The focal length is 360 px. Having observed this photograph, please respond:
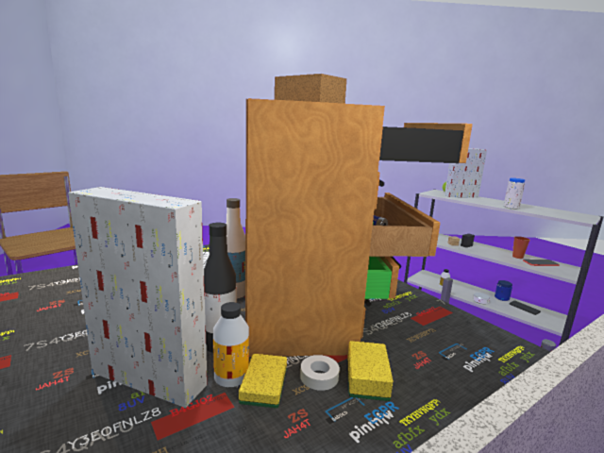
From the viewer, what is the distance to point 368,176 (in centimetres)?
57.0

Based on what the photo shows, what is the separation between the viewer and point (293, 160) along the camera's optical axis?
21.75 inches

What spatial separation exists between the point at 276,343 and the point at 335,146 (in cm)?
35.5

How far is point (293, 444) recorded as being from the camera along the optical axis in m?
0.47

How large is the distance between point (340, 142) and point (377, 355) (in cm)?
35.4

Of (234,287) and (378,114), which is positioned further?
(234,287)

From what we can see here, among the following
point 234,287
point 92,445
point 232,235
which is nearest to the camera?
point 92,445

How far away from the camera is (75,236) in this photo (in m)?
0.52

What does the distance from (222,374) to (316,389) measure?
15.0cm

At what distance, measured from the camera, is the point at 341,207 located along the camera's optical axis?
1.904ft

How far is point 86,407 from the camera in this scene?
1.691 feet

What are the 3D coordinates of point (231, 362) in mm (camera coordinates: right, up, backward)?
(-108, -210, -555)

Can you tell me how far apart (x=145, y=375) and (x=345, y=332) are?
331 millimetres

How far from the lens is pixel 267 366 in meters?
0.58

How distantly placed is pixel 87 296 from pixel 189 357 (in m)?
0.18

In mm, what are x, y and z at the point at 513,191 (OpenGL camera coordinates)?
(1081, 181, -1844)

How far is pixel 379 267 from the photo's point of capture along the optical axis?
2.276 feet

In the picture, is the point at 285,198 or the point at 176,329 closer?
the point at 176,329

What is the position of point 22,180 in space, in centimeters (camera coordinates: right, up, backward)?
(-174.9, 28.6, -225.9)

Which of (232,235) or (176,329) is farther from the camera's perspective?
(232,235)

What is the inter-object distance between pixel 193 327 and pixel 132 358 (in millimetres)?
114

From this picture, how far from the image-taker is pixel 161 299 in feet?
1.59

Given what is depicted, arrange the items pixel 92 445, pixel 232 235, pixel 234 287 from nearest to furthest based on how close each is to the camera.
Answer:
pixel 92 445
pixel 234 287
pixel 232 235
